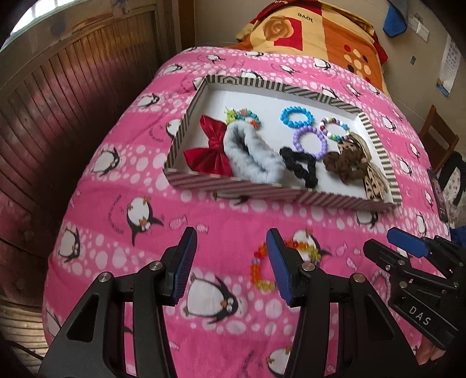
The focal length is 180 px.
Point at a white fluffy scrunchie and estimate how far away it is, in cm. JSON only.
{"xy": [259, 164], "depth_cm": 18.1}
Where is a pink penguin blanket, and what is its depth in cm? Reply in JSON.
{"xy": [229, 328], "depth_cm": 13.7}
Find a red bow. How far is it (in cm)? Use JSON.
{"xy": [204, 160], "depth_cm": 20.5}
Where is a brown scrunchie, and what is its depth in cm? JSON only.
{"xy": [337, 163], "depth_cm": 21.1}
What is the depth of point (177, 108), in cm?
27.8
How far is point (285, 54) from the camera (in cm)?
37.8
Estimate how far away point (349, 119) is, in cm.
30.5
